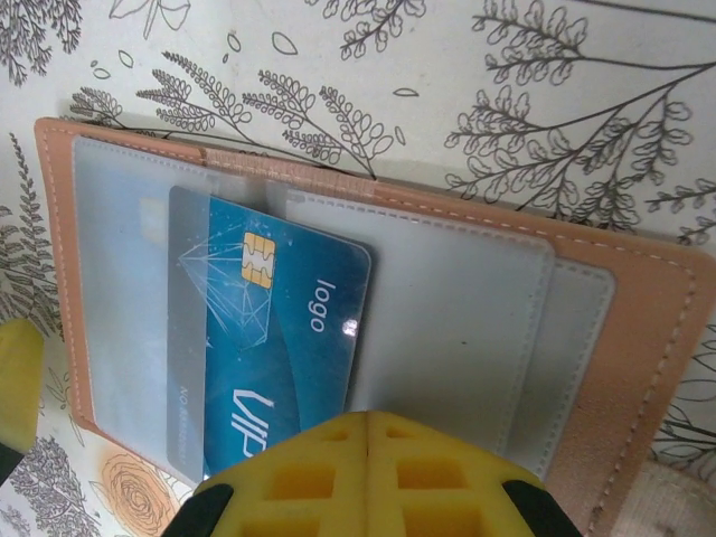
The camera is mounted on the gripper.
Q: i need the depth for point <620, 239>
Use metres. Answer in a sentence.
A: I'd estimate 0.075 m.
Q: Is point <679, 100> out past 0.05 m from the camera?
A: yes
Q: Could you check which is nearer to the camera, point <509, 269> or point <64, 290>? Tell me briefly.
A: Looks like point <509, 269>.
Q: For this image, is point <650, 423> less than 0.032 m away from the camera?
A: no
